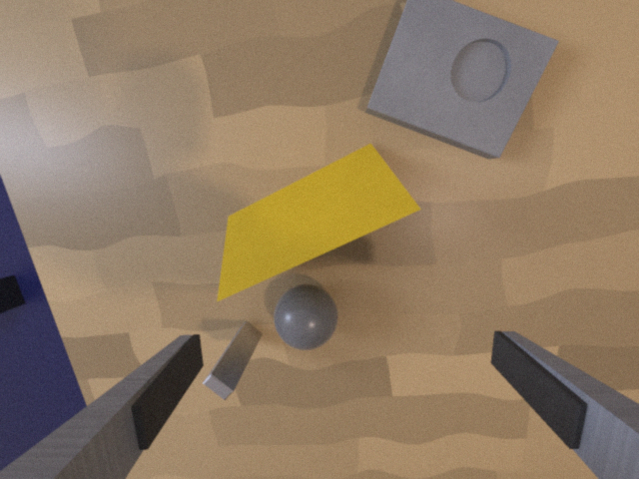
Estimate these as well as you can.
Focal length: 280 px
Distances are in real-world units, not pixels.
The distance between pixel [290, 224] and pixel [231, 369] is 96 mm.
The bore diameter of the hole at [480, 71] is 32 mm.
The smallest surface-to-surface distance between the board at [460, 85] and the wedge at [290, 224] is 16 mm.
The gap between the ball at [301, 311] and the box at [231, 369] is 25 mm.
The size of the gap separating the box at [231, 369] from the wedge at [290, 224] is 47 mm.
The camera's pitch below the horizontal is 76 degrees.
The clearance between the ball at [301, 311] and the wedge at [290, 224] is 22 mm.
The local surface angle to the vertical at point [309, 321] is 67 degrees.
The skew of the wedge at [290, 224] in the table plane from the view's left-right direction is 26 degrees.
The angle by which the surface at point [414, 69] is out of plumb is 90 degrees.
